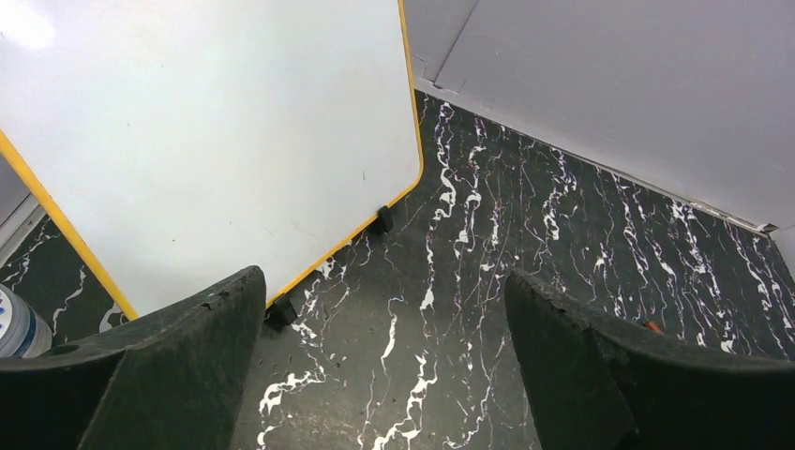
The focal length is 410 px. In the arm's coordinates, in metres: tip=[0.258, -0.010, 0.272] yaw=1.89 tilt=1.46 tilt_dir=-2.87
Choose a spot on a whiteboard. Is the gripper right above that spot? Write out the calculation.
Whiteboard: pixel (211, 140)
Spot straight below the gripper: (285, 400)
Gap right in the picture ≈ -0.092 m
Gap up in the picture ≈ 0.144 m
Picture right, in the arm's axes = (cos(yaw), sin(yaw)) = (cos(1.89), sin(1.89)) = (-0.314, 0.949)
Picture up, in the arm's axes = (-sin(yaw), cos(yaw)) = (-0.949, -0.314)
Move = gap right × picture right + gap up × picture up = -0.092 × (-0.314, 0.949) + 0.144 × (-0.949, -0.314) = (-0.108, -0.133) m
Goal = tip + move = (0.258, -0.010) + (-0.108, -0.133) = (0.150, -0.143) m
Distance to move = √((-0.108)² + (-0.133)²) = 0.171 m
Lined up (within 0.02 m)? 0.171 ≥ 0.02, so no
